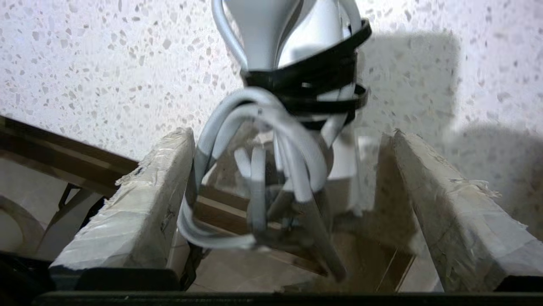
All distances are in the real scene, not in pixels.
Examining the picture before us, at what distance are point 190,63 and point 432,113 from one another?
12.9 centimetres

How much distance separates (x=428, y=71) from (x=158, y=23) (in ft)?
0.471

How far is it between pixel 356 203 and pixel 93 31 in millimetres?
182

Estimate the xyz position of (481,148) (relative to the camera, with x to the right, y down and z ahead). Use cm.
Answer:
(10.2, -0.3, 13.1)

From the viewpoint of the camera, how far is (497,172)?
132 mm

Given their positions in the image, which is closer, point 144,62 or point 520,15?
point 520,15

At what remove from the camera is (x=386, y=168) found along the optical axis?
0.140 m

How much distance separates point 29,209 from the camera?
1.327 metres

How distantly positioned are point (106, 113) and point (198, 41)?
0.076m

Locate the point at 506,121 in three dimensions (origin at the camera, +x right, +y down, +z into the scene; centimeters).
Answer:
(11.0, -1.6, 12.7)

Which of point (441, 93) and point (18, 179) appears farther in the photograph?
point (18, 179)

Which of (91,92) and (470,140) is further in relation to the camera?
(91,92)

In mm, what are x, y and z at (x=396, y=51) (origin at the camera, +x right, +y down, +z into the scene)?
(59, -49, 130)

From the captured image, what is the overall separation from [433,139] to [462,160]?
0.018 metres

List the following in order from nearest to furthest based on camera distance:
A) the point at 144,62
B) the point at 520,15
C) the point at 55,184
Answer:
the point at 520,15
the point at 144,62
the point at 55,184

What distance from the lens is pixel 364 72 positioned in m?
0.134

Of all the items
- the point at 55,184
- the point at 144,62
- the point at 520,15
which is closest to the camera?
the point at 520,15

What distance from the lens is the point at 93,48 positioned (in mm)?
163

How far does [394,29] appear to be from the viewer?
0.128 metres

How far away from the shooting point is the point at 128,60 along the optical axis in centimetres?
16.0

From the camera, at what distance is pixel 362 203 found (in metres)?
0.147

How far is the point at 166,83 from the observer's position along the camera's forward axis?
158 mm
